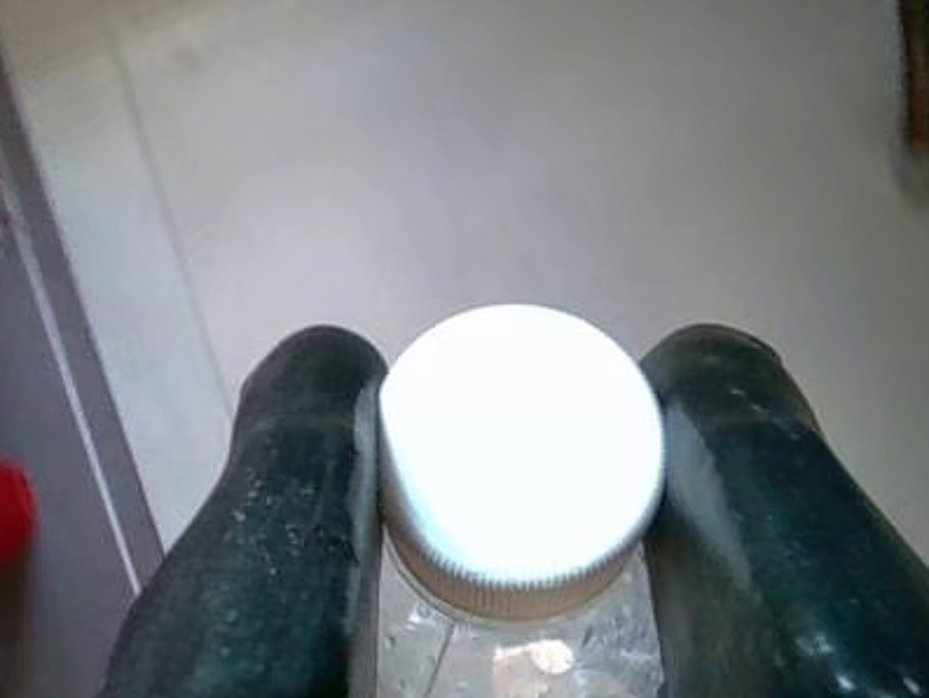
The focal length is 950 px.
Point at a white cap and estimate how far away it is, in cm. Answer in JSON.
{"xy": [520, 467], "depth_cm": 8.5}
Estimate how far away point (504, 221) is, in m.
0.730
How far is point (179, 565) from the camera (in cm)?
6.3
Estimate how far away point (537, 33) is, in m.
0.786
